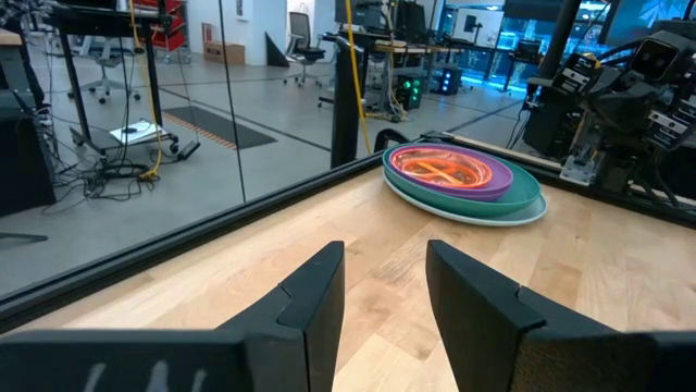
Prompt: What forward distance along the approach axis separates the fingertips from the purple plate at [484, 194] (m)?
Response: approx. 0.370 m

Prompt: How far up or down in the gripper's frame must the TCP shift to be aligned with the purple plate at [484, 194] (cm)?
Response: down by 10.6 cm

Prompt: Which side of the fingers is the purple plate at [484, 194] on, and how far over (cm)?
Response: right by 17.6 cm

